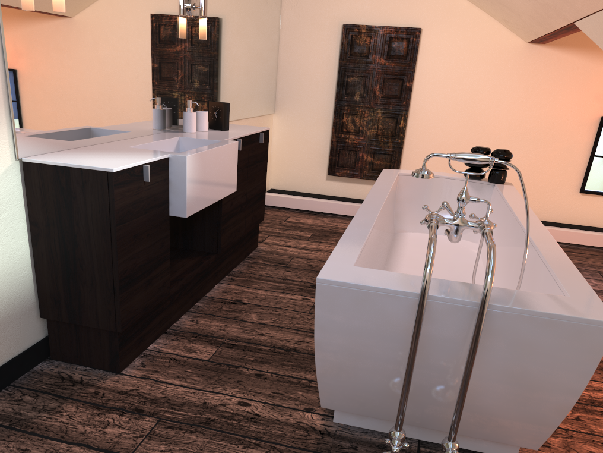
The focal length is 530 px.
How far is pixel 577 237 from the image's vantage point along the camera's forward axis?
436 cm

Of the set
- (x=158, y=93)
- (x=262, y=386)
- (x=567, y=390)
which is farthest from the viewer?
(x=158, y=93)

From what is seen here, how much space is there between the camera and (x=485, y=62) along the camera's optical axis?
14.4 ft

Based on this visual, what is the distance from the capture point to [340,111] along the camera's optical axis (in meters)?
4.72

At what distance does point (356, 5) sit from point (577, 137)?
2140 mm

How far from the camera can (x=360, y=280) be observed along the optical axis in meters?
1.50

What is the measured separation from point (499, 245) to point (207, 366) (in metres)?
1.56

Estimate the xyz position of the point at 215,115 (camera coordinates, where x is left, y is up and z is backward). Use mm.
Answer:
(511, 662, -3164)

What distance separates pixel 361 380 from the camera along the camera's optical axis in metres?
1.70

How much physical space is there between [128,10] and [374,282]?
1.78 metres

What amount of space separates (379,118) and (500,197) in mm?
1919

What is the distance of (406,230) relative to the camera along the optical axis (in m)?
3.37

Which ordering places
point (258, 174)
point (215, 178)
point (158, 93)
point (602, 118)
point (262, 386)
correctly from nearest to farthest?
point (262, 386)
point (215, 178)
point (158, 93)
point (258, 174)
point (602, 118)

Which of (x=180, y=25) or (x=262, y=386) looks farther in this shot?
(x=180, y=25)

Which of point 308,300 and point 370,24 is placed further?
point 370,24

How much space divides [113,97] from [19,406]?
135cm

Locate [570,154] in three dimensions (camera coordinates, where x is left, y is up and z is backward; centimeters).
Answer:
(-225, 60, -442)

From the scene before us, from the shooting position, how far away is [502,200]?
113 inches

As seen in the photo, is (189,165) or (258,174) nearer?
(189,165)

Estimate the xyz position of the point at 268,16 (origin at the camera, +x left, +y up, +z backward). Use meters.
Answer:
(0.27, 1.71, -4.36)

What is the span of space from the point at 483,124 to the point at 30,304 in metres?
3.77

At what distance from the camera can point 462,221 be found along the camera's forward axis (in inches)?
63.9

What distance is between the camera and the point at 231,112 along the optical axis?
383 cm
